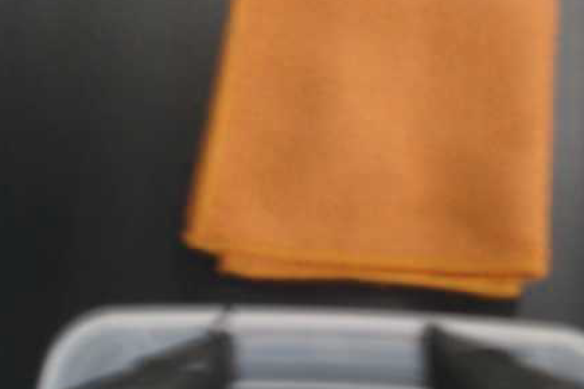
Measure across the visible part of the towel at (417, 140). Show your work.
Real span ≈ 15.1 cm
Edges: (207, 134), (551, 145)
Span in the image = sqrt((551 - 207)^2 + (145 - 134)^2) = 344 px
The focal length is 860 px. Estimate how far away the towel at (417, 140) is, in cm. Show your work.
Depth = focal length * real span / span in the image = 860 * 15.1 / 344 = 37.8 cm
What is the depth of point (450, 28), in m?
0.38
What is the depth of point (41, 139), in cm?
38.8
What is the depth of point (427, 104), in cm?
37.6
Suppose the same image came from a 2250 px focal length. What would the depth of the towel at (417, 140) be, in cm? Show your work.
Depth = focal length * real span / span in the image = 2250 * 15.1 / 344 = 98.8 cm
